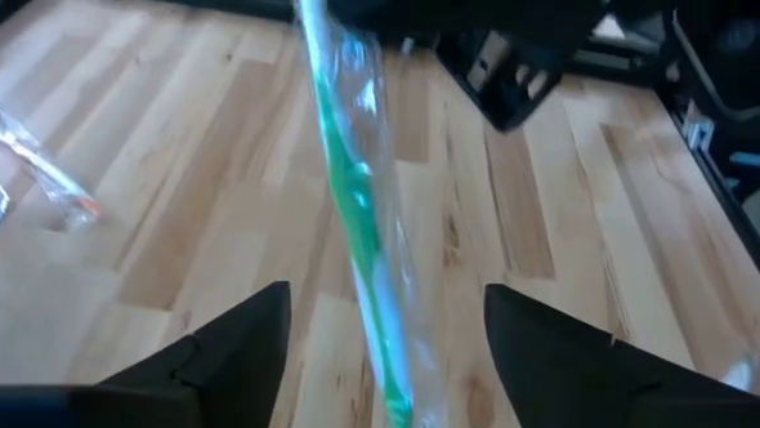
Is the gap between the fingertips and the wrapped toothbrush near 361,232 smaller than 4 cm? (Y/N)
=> Y.
